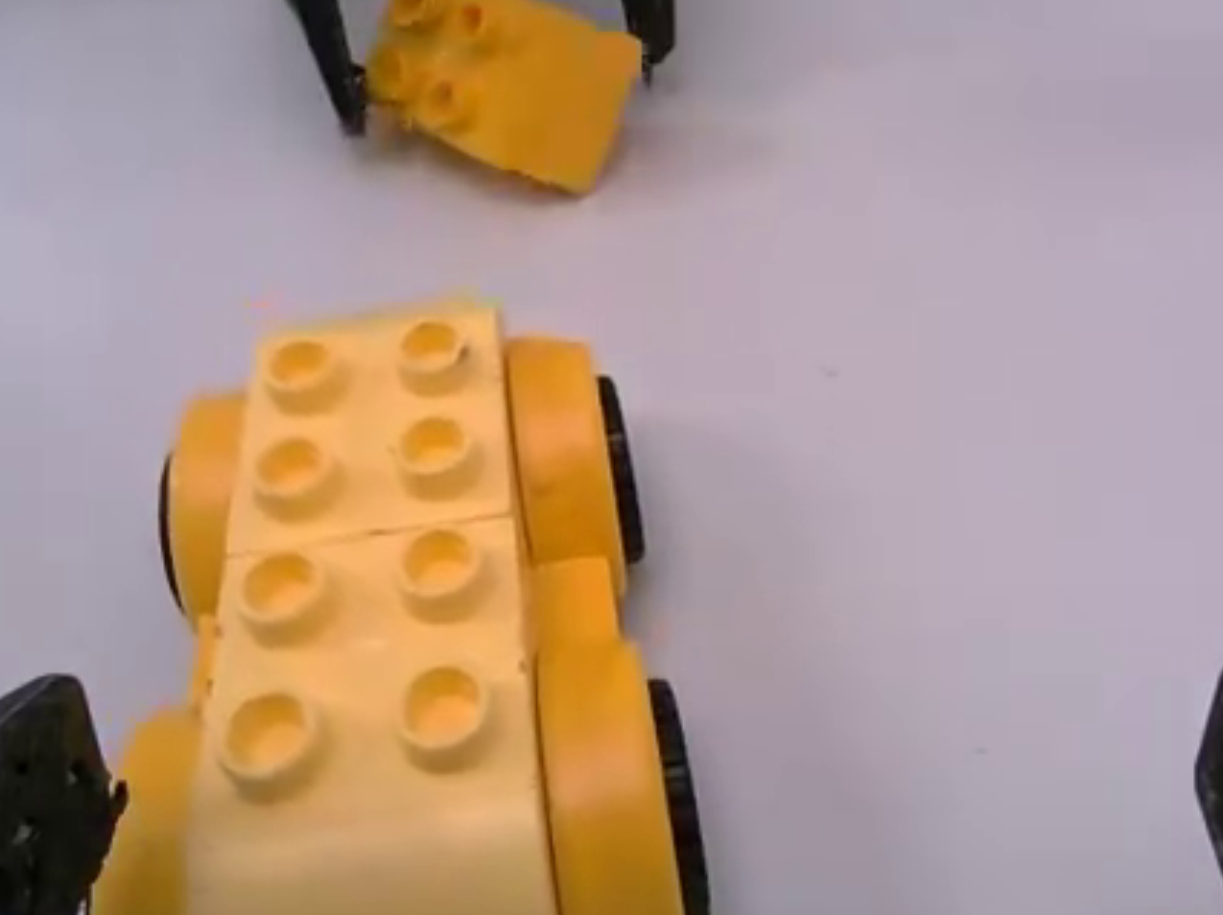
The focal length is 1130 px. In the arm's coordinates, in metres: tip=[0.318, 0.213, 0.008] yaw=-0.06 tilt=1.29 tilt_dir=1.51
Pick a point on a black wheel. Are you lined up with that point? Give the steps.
Black wheel: at (677, 769)
Where the gripper would land if lowered straight down: (660, 825)
Offset right in the image ≈ 0.002 m
Offset up in the image ≈ 0.008 m
Image right, in the arm's axes = (cos(yaw), sin(yaw)) = (cos(-0.06), sin(-0.06)) = (0.998, -0.060)
Image up, in the arm's axes = (-sin(yaw), cos(yaw)) = (0.060, 0.998)
Move = offset right × image right + offset up × image up = 0.002 × (0.998, -0.060) + 0.008 × (0.060, 0.998) = (0.002, 0.008) m
Target = tip + move = (0.318, 0.213) + (0.002, 0.008) = (0.320, 0.221) m
Length of the move = √(0.002² + 0.008²) = 0.008 m
Lined up (within 0.02 m)? 0.008 < 0.02, so yes
